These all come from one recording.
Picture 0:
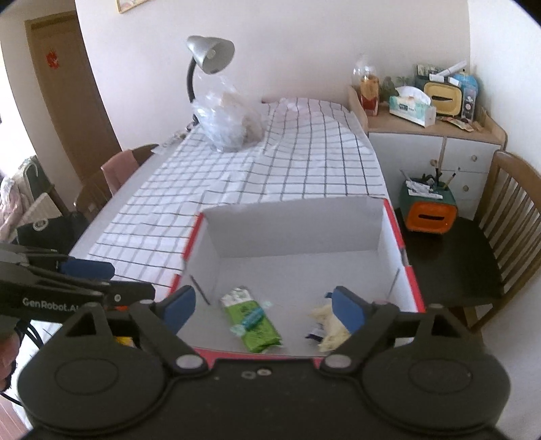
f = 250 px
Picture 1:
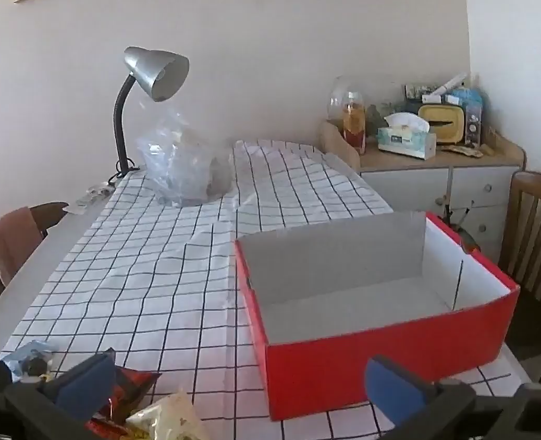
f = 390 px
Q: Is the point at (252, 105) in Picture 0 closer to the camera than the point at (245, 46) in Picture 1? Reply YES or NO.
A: YES
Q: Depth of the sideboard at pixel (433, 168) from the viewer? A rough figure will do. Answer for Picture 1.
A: Roughly 1038 mm
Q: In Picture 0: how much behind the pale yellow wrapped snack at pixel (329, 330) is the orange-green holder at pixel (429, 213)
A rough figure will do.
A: Roughly 421 mm
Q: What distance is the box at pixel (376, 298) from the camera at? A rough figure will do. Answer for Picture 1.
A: Roughly 532 mm
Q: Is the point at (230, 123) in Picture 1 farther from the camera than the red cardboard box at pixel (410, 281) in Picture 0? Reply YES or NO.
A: YES
